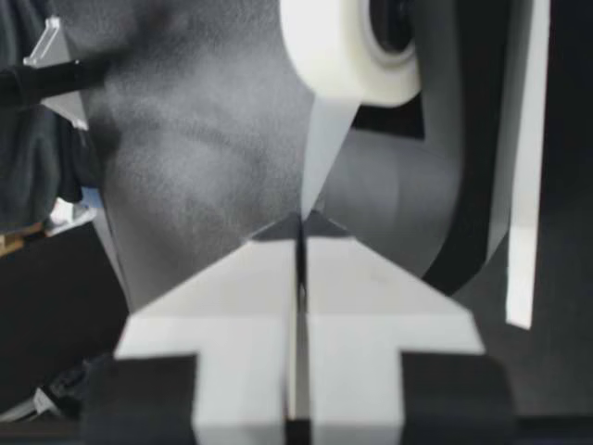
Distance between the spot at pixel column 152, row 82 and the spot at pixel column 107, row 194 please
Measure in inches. Around 5.0 in.
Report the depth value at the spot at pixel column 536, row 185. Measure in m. 0.188 m.
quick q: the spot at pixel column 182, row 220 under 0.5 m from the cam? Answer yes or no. Yes.
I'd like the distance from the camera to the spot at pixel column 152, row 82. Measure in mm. Close to 324 mm.
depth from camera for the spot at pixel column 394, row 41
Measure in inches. The spot at pixel column 394, row 41 sits about 6.0 in away.
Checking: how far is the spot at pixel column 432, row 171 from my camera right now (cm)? It's 16.9 cm away.
